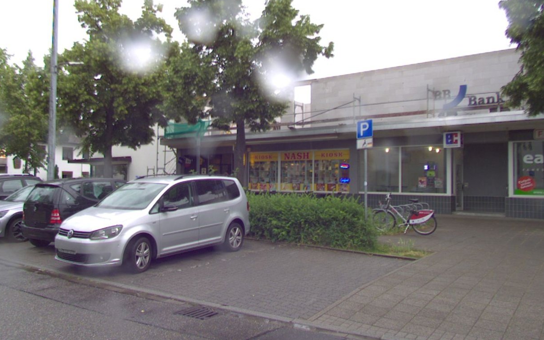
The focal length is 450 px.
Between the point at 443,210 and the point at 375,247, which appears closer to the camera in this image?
the point at 375,247

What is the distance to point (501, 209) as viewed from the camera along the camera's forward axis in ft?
64.9

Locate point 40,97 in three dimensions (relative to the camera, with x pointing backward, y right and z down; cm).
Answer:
(-2137, -1168, -356)

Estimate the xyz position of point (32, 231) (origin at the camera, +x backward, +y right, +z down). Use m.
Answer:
(-9.05, -5.12, 1.28)

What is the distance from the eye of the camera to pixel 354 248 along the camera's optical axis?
10094 mm

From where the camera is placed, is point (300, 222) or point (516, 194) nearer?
point (300, 222)

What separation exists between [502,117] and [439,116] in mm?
2619

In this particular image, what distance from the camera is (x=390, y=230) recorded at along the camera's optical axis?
12.9m

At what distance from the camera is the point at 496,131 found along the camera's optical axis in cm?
1853

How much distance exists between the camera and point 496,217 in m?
18.4

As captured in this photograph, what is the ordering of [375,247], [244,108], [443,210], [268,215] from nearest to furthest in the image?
[375,247]
[268,215]
[244,108]
[443,210]

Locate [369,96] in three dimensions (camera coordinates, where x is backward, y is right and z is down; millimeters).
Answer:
(-20955, 4340, -3261)

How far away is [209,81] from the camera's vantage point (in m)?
15.8

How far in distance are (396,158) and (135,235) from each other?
62.4 ft

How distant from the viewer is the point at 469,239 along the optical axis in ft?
39.7

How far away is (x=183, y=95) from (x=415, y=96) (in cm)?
1004

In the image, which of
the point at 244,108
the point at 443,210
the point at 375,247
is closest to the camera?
the point at 375,247

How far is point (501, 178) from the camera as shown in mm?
19791

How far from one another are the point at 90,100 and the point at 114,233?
14347 millimetres

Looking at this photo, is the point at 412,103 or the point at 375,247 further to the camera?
the point at 412,103

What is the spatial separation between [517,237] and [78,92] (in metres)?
17.3

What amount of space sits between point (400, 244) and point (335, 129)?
10.1 meters

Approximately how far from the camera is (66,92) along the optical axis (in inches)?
752
